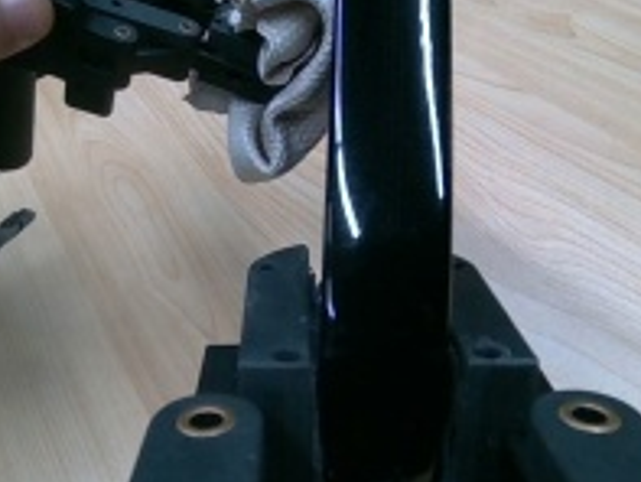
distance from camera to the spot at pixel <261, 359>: 76 mm
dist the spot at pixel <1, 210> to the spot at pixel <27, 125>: 160 mm
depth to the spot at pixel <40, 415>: 313 mm
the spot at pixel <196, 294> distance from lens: 348 mm
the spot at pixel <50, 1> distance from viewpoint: 206 mm
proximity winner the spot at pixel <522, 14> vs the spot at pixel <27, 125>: the spot at pixel <27, 125>
